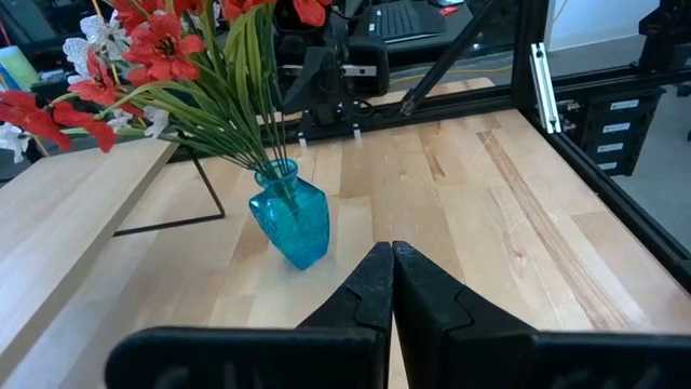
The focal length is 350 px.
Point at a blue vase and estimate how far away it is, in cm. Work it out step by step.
Position in the image: (288, 209)
Edge pixels: (265, 233), (320, 191)
Size in pixels = √((320 - 265)² + (233 - 191)²) = 69 px
True size ≈ 7.3 cm
Depth = focal length · true size / size in pixels = 350 · 7.3 / 69 = 37.0 cm
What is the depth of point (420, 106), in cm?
68.8
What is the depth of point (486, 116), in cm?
65.6
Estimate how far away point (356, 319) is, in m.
0.061
